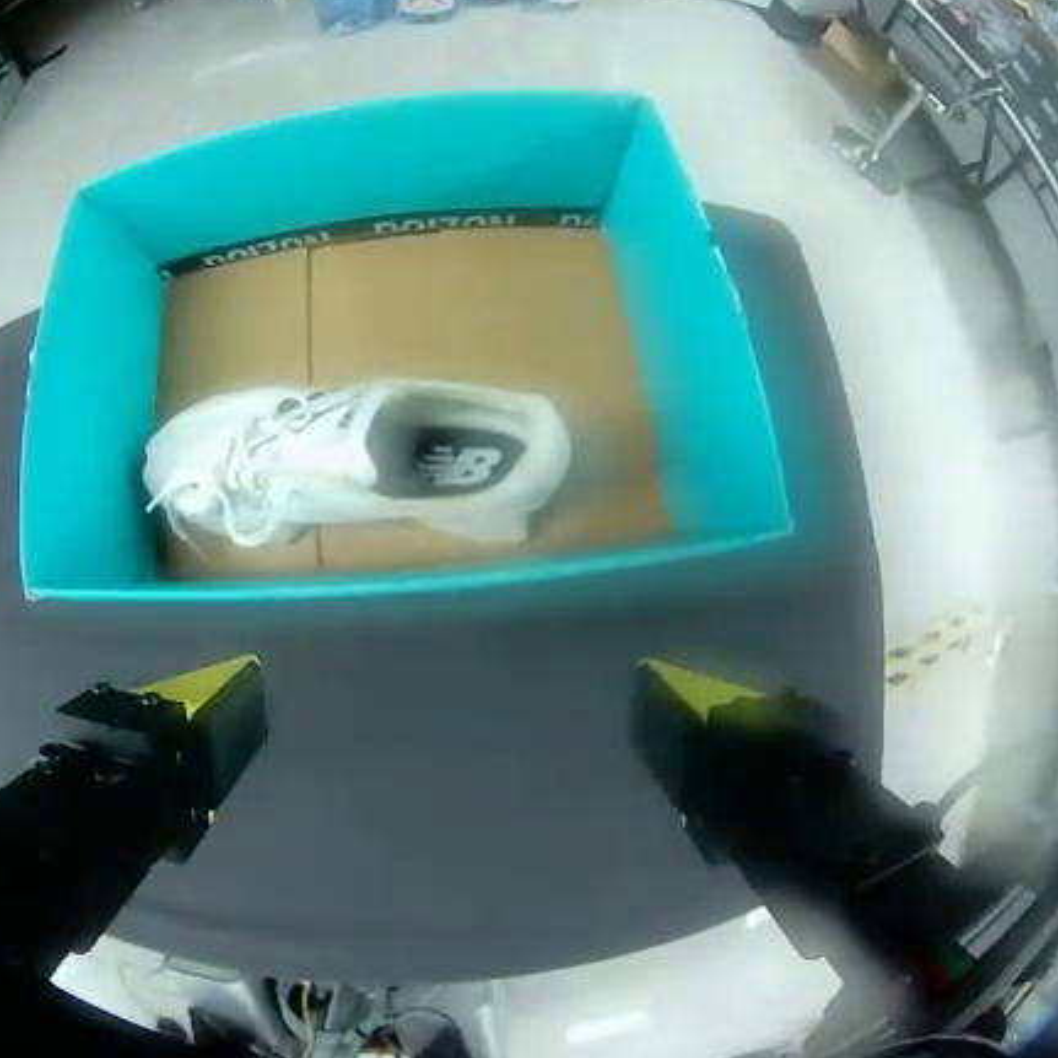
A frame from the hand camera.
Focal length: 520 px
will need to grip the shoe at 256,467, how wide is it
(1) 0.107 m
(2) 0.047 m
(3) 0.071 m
3
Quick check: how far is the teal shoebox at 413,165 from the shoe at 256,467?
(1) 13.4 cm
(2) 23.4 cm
2
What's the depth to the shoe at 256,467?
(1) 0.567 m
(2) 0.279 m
2
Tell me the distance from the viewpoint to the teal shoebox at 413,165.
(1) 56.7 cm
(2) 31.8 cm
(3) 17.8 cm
2
